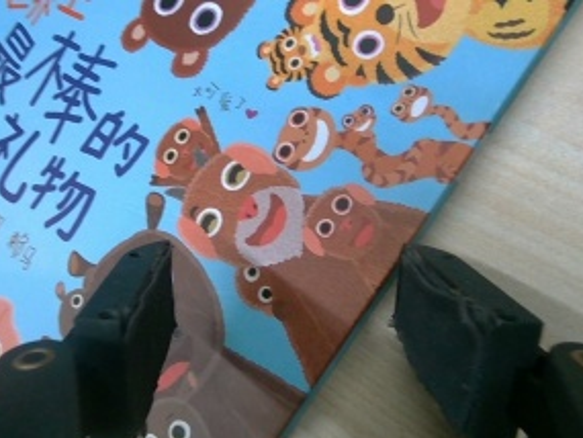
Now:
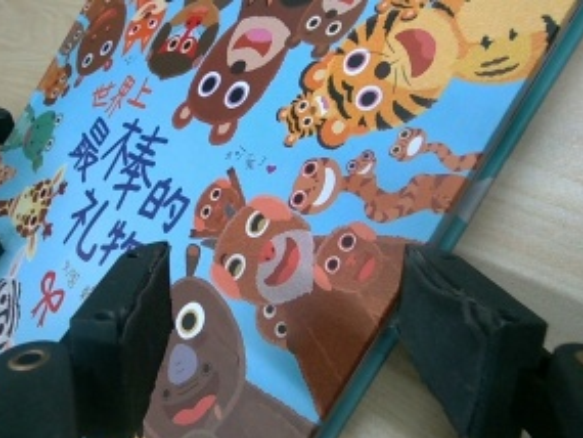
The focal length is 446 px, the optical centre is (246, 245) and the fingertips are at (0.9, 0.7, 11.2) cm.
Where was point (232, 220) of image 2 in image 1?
[203, 168]
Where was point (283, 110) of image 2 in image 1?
[265, 46]
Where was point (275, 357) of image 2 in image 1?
[258, 323]
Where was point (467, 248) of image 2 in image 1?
[456, 209]
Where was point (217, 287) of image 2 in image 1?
[187, 244]
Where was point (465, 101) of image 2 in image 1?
[475, 63]
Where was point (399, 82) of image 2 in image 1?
[404, 32]
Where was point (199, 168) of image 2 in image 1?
[159, 103]
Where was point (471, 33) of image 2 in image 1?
out of view
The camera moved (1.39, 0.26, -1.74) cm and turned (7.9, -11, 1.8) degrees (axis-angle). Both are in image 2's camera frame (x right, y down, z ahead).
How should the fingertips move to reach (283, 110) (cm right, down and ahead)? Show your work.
Same point in image 1: (265, 46)
Lens distortion: small
Without the rotation = (265, 46) rotated by (-7.9, 11, -1.8) degrees = (344, 110)
Parallax in x = 344 - 283 = 61 px
Pixels from centre = 344 - 246 = 98 px
Depth = (focal length * move right - pixels from centre * move ahead) / parallax = (446 * 1.39 - 98 * (-1.74)) / 61 = (619.94 - (-170.52)) / 61 = 790.46 / 61 = 13.0 cm
Right of the camera = (x - centre x) * depth / focal length = (283 - 246) * 13.0 / 446 = 1.1 cm
Down from the camera = (y - centre y) * depth / focal length = (110 - 245) * 13.0 / 446 = -3.9 cm
From the fingertips = (right, down, depth) - fingertips = (1.1, -3.9, 13.0) - (0.9, 0.7, 11.2) = (0.2, -4.6, 1.8) cm
Between the fingers? no
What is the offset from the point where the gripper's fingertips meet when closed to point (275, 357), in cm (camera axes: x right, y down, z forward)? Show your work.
Same point in image 1: (258, 323)
Lens distortion: small
Without the rotation = (258, 323) rotated by (-7.9, 11, -1.8) degrees = (351, 390)
Parallax in x = 351 - 275 = 76 px
Pixels from centre = 351 - 246 = 105 px
Depth = (focal length * move right - pixels from centre * move ahead) / parallax = (446 * 1.39 - 105 * (-1.74)) / 76 = (619.94 - (-182.7)) / 76 = 802.64 / 76 = 10.6 cm
Right of the camera = (x - centre x) * depth / focal length = (275 - 246) * 10.6 / 446 = 0.7 cm
Down from the camera = (y - centre y) * depth / focal length = (357 - 245) * 10.6 / 446 = 2.7 cm
From the fingertips = (right, down, depth) - fingertips = (0.7, 2.7, 10.6) - (0.9, 0.7, 11.2) = (-0.2, 2.0, -0.6) cm
Between the fingers? maybe
